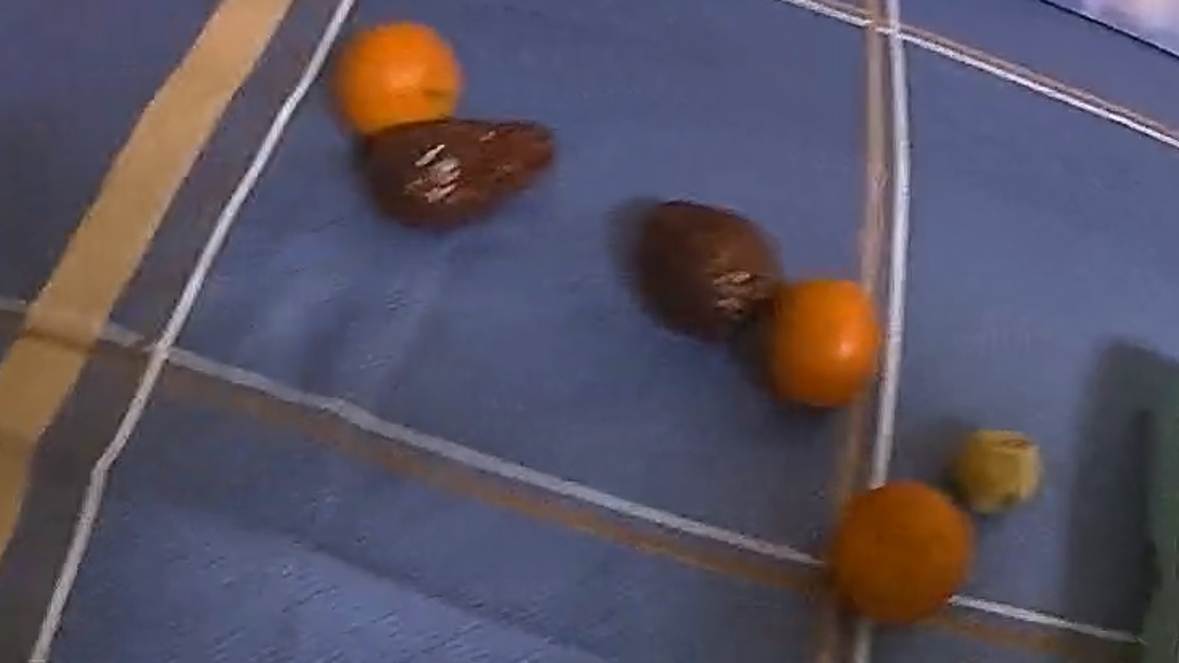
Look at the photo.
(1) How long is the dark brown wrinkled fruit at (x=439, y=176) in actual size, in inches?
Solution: 2.2
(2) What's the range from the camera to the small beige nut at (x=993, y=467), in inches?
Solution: 9.6
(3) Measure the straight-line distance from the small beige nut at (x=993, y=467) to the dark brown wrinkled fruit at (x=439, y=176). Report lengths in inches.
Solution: 6.8
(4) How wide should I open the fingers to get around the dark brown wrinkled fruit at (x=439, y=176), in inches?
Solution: 1.2
